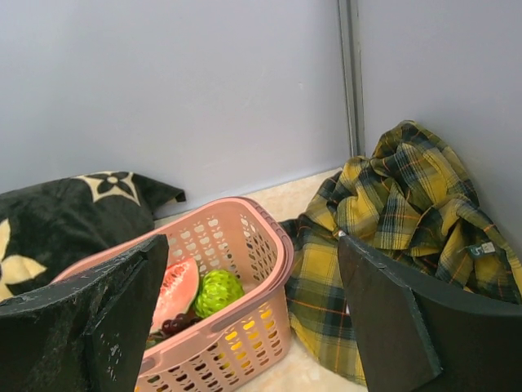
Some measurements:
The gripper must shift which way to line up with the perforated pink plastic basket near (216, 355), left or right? left
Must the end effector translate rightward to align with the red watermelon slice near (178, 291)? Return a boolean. false
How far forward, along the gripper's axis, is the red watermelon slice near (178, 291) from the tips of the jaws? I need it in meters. 0.110
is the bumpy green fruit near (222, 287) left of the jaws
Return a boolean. true
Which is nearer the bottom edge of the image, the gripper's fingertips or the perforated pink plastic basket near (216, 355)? the perforated pink plastic basket near (216, 355)
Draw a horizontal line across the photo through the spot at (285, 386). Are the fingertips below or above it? above
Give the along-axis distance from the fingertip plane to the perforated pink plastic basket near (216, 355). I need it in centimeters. 1.2
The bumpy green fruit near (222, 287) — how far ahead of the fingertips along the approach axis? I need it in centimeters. 11.6
